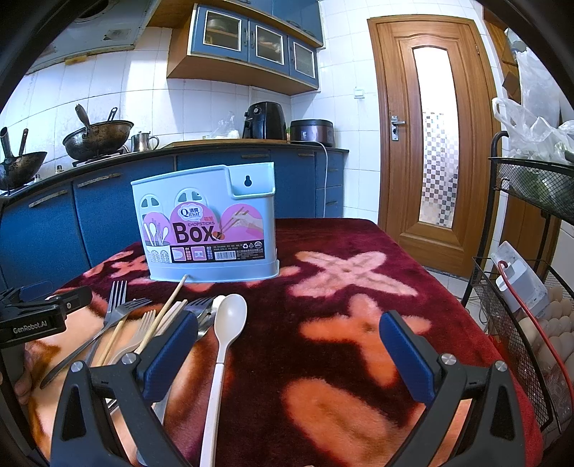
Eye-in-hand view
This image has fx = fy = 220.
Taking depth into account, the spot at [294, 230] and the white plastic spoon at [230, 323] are 30.5 centimetres apart.
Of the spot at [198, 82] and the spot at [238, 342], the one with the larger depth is the spot at [198, 82].
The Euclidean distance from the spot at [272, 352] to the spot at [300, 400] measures 4.7 centimetres.
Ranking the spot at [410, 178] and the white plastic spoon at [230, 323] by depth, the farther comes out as the spot at [410, 178].
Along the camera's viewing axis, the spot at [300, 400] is 11.1 centimetres out.
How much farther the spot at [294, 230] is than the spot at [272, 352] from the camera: 30.3 centimetres.
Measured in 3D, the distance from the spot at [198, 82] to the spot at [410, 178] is 153.1 centimetres.
